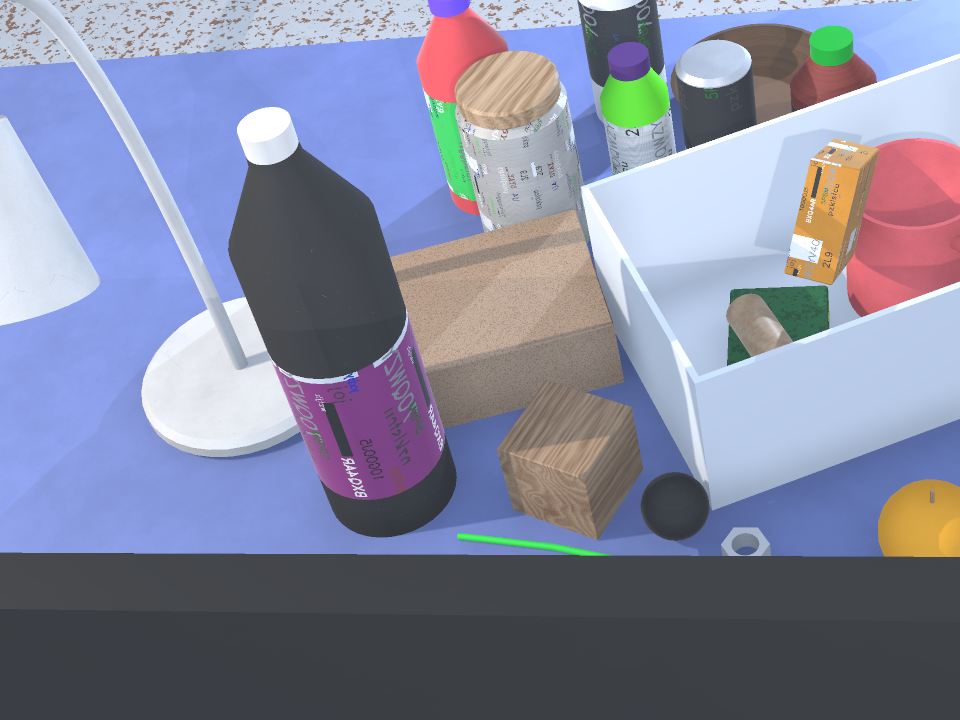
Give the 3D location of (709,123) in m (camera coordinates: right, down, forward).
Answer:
(0.162, -0.166, 1.143)

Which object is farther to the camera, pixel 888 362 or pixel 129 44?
pixel 129 44

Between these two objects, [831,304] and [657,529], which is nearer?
[657,529]

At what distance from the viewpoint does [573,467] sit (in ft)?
3.27

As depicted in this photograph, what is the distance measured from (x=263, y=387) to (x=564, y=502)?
26.0cm

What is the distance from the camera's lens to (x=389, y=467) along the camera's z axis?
3.346 feet

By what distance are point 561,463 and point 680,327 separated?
19.2cm

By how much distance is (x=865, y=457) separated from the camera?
1039 mm

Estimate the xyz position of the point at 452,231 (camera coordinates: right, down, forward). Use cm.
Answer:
(-2.1, -10.0, 126.6)

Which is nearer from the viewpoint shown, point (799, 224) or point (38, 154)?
point (799, 224)

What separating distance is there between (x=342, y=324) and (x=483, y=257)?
9.49 inches

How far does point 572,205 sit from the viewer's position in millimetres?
1182

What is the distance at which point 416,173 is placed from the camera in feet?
4.34

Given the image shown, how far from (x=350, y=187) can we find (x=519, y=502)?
25.0cm

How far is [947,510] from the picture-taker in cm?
93.1

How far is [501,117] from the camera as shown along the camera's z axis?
1.11m

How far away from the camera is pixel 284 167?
882mm
